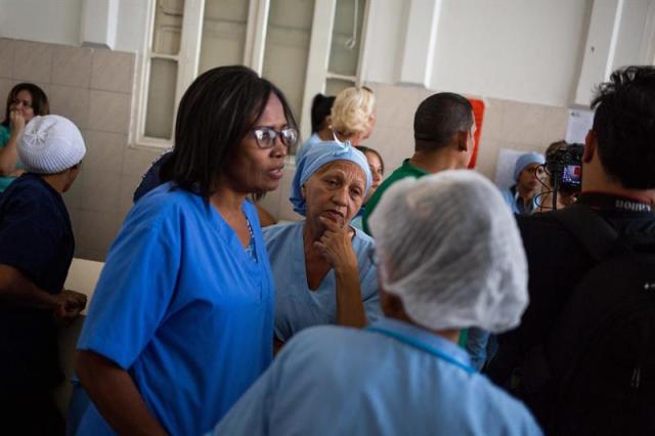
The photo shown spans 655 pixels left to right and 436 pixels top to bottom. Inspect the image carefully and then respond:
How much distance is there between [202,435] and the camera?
125cm

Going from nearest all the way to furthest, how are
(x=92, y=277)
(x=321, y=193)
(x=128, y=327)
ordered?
(x=128, y=327) < (x=321, y=193) < (x=92, y=277)

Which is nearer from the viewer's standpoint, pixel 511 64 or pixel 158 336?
pixel 158 336

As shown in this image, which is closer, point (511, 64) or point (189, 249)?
point (189, 249)

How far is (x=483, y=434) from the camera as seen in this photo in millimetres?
766

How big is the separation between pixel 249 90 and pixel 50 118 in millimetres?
1343

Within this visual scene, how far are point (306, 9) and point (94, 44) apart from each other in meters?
1.68

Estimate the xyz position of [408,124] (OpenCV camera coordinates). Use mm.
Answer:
(624, -718, 4473)

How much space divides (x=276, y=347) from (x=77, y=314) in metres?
0.92

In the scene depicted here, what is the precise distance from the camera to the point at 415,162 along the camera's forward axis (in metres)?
2.10

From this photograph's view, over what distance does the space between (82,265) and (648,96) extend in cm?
249

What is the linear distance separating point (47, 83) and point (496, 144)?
3.59 meters

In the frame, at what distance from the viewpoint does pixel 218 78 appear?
129 centimetres

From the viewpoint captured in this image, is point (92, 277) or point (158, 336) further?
point (92, 277)

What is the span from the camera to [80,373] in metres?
1.14

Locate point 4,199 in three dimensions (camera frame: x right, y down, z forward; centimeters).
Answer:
(-106, -6, 192)

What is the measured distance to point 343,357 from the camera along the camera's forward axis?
0.80m

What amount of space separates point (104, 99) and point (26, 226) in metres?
3.09

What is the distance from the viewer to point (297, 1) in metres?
4.56

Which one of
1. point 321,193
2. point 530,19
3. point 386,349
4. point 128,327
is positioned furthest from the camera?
point 530,19

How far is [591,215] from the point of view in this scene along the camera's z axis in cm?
117

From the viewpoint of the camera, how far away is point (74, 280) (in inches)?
100

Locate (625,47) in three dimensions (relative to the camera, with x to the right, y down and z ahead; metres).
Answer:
(2.22, -1.27, 4.34)
